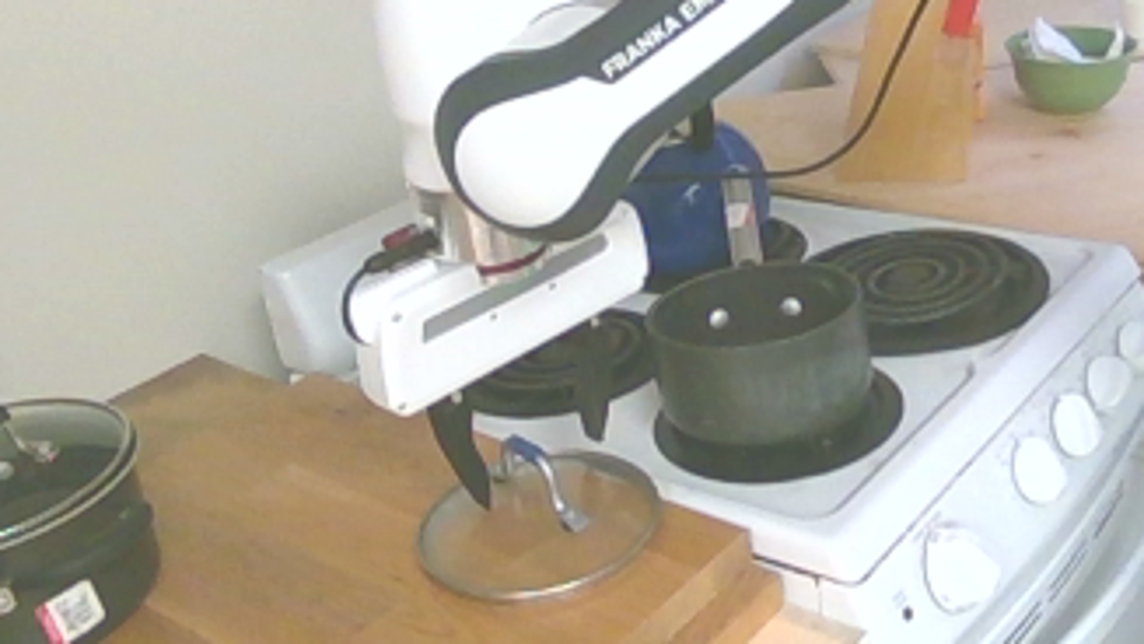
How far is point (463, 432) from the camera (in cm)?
85.6
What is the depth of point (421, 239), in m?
0.808
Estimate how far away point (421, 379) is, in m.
0.814
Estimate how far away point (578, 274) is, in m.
0.881
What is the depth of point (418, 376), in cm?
81.2
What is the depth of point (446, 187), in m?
0.786
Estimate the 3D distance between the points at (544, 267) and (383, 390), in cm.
12.4
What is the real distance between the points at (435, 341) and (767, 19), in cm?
31.2
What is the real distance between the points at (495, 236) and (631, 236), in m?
0.119
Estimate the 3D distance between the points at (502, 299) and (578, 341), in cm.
7.8
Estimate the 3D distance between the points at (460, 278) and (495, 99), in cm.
18.5
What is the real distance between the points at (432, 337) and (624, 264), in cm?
14.4
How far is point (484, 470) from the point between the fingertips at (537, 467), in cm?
5.3
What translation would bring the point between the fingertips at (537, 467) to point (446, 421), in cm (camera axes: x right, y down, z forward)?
-4.4, -3.9, -6.9
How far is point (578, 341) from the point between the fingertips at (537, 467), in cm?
9.2
